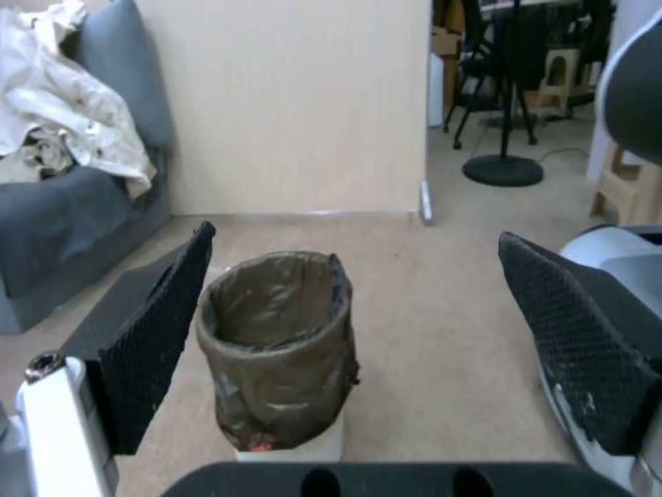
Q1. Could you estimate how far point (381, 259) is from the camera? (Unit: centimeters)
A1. 115.8 cm

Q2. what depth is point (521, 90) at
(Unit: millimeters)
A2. 2009 mm

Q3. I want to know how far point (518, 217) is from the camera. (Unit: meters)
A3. 1.352 m

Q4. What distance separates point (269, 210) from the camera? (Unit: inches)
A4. 60.4 in

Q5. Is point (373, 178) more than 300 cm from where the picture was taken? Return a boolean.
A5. False

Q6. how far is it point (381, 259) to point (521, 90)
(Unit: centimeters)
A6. 149.3 cm

